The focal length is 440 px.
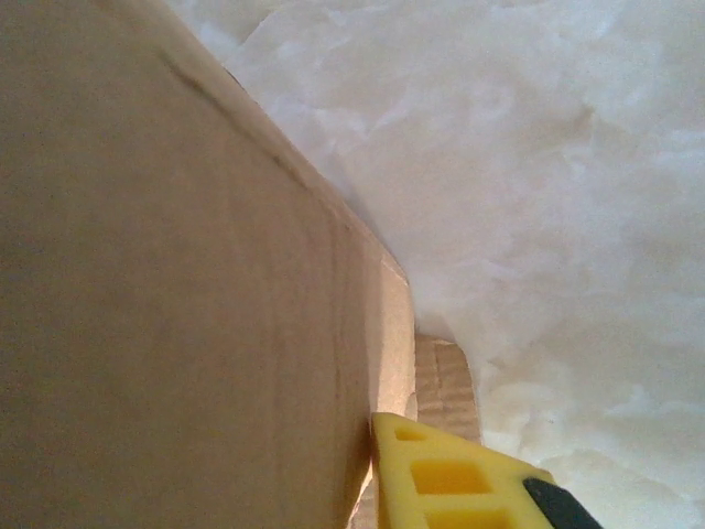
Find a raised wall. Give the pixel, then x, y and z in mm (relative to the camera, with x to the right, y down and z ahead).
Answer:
(165, 309), at (-21, 5, 49)

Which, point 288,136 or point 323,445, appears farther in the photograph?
point 288,136

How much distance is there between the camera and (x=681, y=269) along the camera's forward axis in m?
0.124

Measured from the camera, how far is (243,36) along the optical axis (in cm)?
19.1

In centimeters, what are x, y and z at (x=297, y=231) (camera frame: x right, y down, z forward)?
(-1.0, -0.7, 8.0)

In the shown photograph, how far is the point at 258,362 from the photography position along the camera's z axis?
0.063 meters

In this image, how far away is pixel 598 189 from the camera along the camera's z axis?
0.135m

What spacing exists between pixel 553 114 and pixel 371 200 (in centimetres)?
6.7

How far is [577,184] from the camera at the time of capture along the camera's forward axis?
13.7 centimetres

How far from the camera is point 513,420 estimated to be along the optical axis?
13.4cm

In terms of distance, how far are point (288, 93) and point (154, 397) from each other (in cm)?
15.8

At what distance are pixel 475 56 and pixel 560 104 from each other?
35 millimetres

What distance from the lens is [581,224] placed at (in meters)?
0.135

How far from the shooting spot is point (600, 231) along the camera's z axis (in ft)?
0.436

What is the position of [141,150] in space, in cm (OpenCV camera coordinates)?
(-2.4, -1.4, 4.9)

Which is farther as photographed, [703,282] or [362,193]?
[362,193]

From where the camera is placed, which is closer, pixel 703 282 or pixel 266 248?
pixel 266 248

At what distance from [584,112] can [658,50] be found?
2.8 cm
